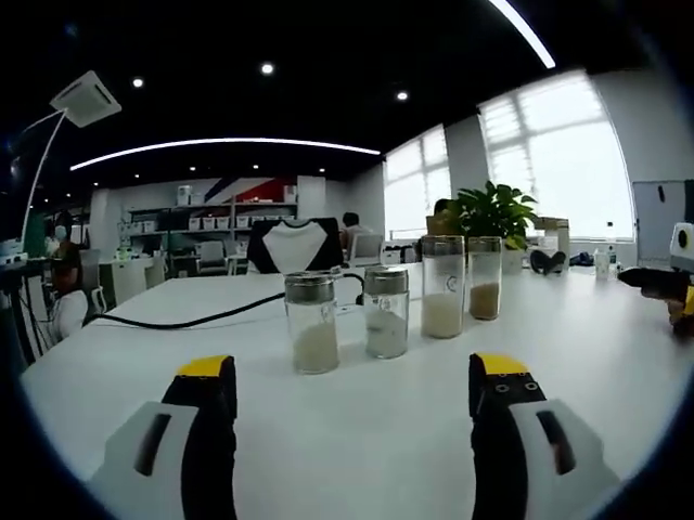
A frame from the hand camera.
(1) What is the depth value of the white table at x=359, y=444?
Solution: That's 0.099 m.
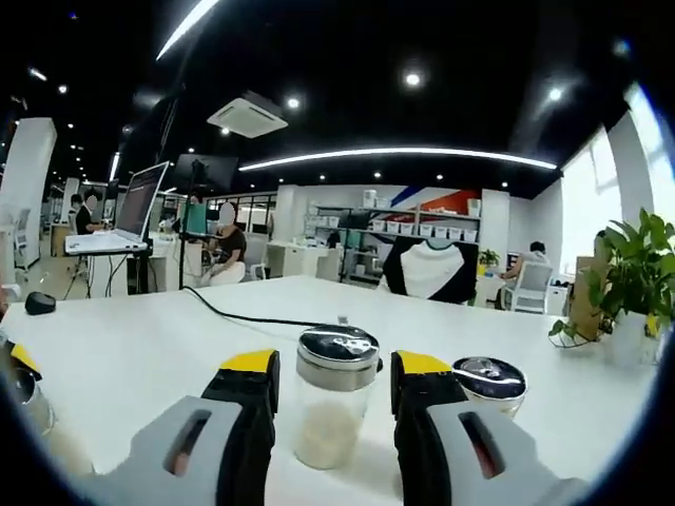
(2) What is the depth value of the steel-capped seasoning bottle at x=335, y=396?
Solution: That's 0.113 m.
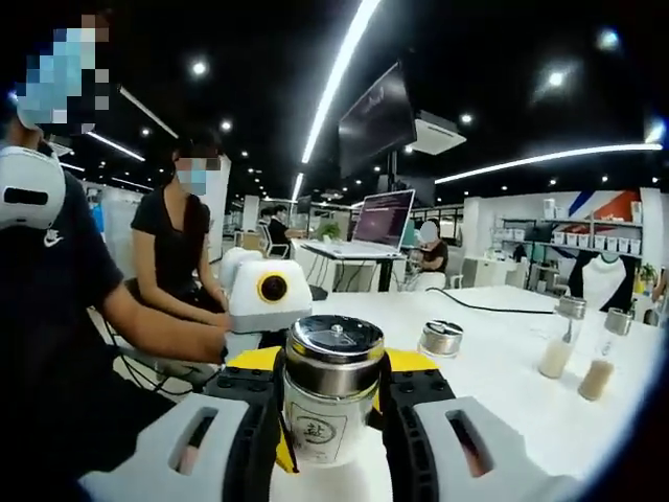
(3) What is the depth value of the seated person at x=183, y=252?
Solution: That's 0.644 m.
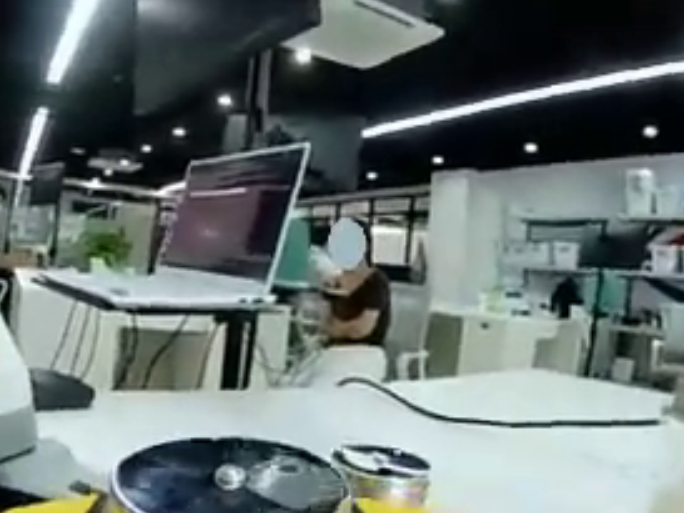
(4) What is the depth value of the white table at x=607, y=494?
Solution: That's 0.395 m.
